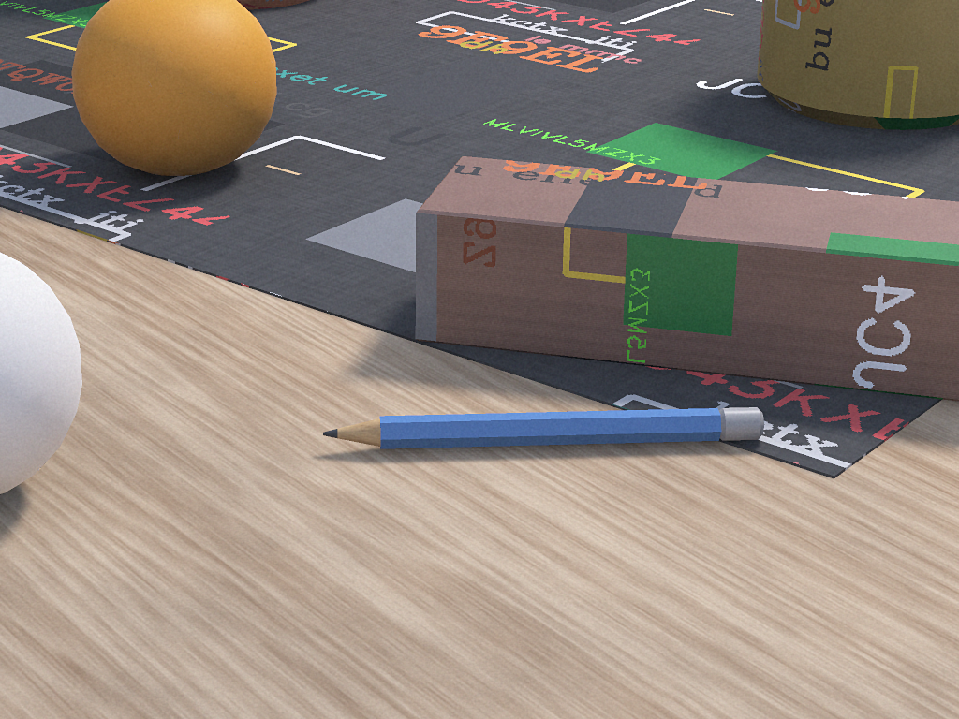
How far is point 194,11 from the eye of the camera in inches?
24.52

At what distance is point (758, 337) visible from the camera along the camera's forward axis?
51.1 cm

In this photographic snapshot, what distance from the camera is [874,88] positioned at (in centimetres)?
69.7

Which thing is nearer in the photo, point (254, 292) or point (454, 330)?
point (454, 330)

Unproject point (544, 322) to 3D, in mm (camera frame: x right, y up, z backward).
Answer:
(16, 9, -523)

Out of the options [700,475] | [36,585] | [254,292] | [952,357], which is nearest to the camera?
[36,585]

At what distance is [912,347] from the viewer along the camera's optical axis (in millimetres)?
502

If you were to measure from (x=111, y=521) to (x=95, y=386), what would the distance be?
71 mm

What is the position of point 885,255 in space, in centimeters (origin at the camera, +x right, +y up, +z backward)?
(9.7, 2.5, -49.5)

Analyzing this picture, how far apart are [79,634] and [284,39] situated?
43.8cm

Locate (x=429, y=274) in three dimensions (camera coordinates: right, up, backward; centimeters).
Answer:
(-1.3, 2.2, -52.5)

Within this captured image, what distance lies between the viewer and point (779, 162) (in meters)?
0.673

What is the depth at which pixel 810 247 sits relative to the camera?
499 mm

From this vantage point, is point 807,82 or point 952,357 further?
point 807,82

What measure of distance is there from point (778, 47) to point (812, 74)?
18mm

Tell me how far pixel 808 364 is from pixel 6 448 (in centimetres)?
19.8

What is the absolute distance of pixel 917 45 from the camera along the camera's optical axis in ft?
2.261

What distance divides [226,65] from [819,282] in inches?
8.31

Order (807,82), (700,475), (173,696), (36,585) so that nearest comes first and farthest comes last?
1. (173,696)
2. (36,585)
3. (700,475)
4. (807,82)

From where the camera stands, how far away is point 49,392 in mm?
431

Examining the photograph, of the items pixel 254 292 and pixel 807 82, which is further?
pixel 807 82

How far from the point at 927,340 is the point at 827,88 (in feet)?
0.726

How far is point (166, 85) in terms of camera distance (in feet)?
2.020
